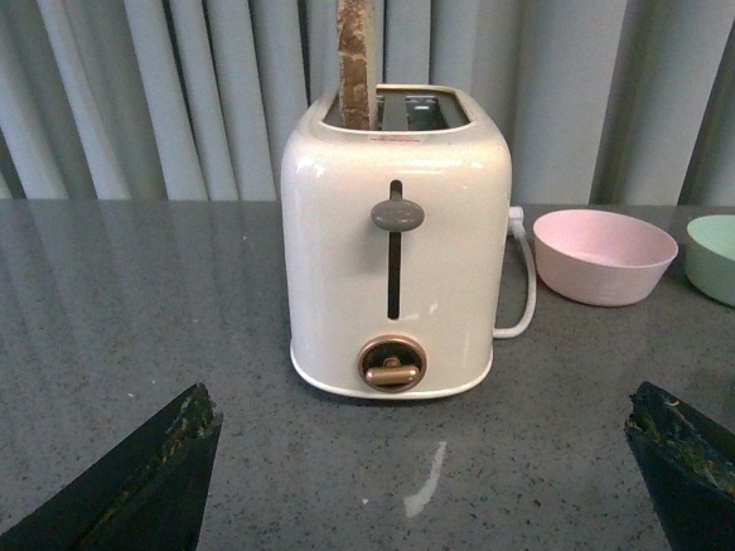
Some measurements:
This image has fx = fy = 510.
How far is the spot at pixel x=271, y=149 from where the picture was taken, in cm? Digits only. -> 61
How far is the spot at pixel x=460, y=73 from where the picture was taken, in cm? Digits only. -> 56
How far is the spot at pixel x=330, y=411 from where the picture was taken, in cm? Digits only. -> 31
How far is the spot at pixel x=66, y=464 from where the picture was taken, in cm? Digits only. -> 28
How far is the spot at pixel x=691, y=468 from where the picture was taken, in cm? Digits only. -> 8
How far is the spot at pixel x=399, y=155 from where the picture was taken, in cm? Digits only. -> 25
